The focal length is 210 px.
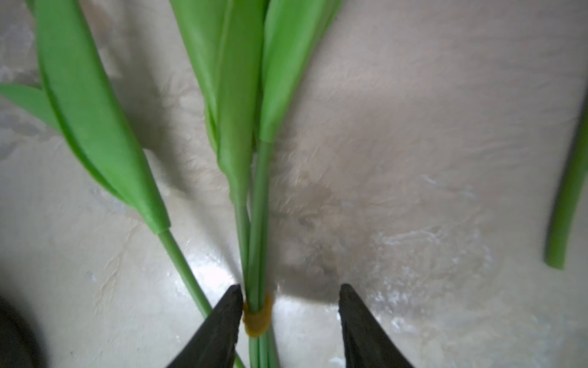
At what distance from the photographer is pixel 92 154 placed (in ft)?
0.278

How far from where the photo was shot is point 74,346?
0.411 ft

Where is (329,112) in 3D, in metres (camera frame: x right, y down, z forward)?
(0.018, -0.029, 0.093)

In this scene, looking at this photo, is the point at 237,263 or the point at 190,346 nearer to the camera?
the point at 190,346

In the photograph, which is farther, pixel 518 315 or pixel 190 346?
pixel 518 315

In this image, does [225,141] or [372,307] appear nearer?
[225,141]

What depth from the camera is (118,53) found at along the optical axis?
3.85 inches

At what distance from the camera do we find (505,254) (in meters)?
0.093

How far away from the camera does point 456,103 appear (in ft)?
0.285

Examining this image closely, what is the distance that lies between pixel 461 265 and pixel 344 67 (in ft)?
0.328

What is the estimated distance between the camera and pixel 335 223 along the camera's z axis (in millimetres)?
99

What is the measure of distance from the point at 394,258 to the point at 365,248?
14 millimetres

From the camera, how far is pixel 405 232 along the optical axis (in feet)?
0.316

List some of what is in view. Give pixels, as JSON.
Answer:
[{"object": "yellow band", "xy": [258, 316]}]

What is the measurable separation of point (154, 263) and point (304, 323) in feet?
0.282

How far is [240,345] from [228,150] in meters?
0.100

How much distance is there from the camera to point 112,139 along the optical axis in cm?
8.4

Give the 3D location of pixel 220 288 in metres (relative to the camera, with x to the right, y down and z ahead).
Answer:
(-0.037, 0.053, 0.110)
